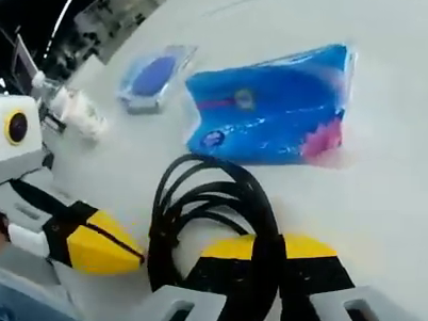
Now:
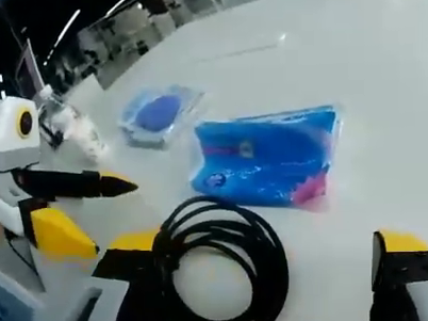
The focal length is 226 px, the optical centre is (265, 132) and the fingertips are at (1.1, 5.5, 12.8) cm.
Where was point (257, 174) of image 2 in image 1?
[259, 127]
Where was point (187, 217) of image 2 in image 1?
[179, 182]
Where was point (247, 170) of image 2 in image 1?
[248, 123]
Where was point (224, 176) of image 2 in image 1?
[222, 133]
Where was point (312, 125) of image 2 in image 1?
[320, 64]
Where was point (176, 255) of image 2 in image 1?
[173, 231]
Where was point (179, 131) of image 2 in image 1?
[174, 91]
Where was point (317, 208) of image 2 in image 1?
[334, 163]
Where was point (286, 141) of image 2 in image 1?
[291, 85]
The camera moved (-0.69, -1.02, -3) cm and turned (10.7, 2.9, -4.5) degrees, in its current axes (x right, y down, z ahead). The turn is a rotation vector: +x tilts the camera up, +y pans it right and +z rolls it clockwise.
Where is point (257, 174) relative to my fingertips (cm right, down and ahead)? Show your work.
Same point in image 1: (259, 127)
Lens distortion: small
Corrected for the turn = (259, 127) rotated by (-10.7, -2.9, 4.5) degrees = (246, 169)
Disparity in x = 246 − 257 = -11 px
Pixels from centre = 246 − 265 = -19 px
Depth = (focal length × move right − pixels from centre × move ahead) / disparity = (226 × (-0.69) − (-19) × (-3)) / (-11) = (-155.94 − 57) / (-11) = -212.94 / (-11) = 19.4 cm
Right of the camera = (x − centre x) × depth / focal length = (257 − 265) × 19.4 / 226 = -0.7 cm
Down from the camera = (y − centre y) × depth / focal length = (174 − 132) × 19.4 / 226 = 3.6 cm
Offset = (right, down, depth) − fingertips = (-0.7, 3.6, 19.4) − (1.1, 5.5, 12.8) = (-1.8, -1.9, 6.6) cm
Between the fingers? no
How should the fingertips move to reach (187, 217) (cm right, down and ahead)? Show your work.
Same point in image 1: (179, 182)
Lens distortion: too large to triangulate
Depth ≈ 18.5 cm
Right of the camera ≈ -7.0 cm
Down from the camera ≈ 7.7 cm
Offset = (right, down, depth) − fingertips = (-7.0, 7.7, 18.5) − (1.1, 5.5, 12.8) = (-8.1, 2.2, 5.7) cm
Between the fingers? no
